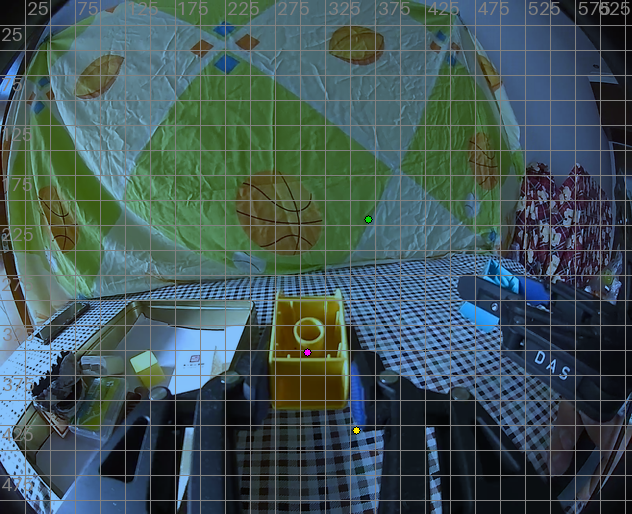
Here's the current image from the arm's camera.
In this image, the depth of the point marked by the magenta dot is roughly 10.0 cm.
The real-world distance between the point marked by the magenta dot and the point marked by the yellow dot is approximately 12.3 cm.
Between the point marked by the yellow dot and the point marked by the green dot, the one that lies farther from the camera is the point marked by the green dot.
